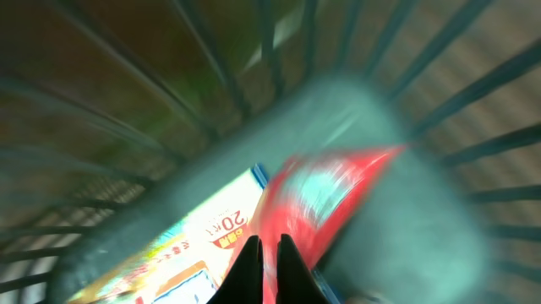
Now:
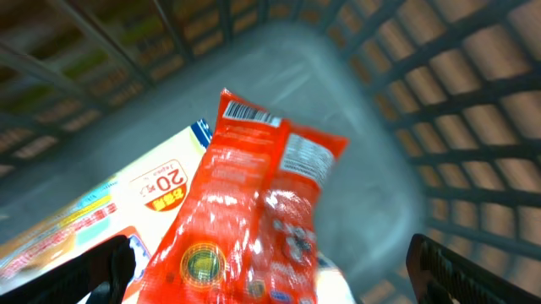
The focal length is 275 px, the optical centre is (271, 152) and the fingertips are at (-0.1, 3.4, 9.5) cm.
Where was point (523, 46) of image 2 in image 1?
out of view
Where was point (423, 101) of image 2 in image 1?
[485, 133]
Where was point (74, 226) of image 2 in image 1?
[156, 259]
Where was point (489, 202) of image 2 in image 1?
out of view
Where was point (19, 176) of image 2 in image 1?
[116, 217]
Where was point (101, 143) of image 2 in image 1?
[176, 189]
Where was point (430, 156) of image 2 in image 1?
[500, 190]
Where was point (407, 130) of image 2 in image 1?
[470, 164]
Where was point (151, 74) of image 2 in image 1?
[217, 130]
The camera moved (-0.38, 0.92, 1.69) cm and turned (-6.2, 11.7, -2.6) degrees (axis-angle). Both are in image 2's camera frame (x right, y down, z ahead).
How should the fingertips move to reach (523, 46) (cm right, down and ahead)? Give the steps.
Match in image 1: out of view, so can't triangulate
Estimated depth ≈ 11.3 cm
Right of the camera ≈ 10.5 cm
Down from the camera ≈ -4.4 cm
From the fingertips = (right, down, depth) - fingertips = (10.5, -4.4, 11.3) - (-0.1, 3.4, 9.5) = (10.6, -7.8, 1.8) cm
Between the fingers? no
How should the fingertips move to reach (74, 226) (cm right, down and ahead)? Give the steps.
Match in image 1: (156, 259)
Lens distortion: small, but there's too little parallax to triangulate reliably
Estimated depth ≈ 19.2 cm
Right of the camera = (x - centre x) · depth / focal length = (74 - 271) · 19.2 / 275 = -13.8 cm
Down from the camera = (y - centre y) · depth / focal length = (226 - 152) · 19.2 / 275 = 5.2 cm
From the fingertips = (right, down, depth) - fingertips = (-13.8, 5.2, 19.2) - (-0.1, 3.4, 9.5) = (-13.7, 1.8, 9.7) cm
Between the fingers? no
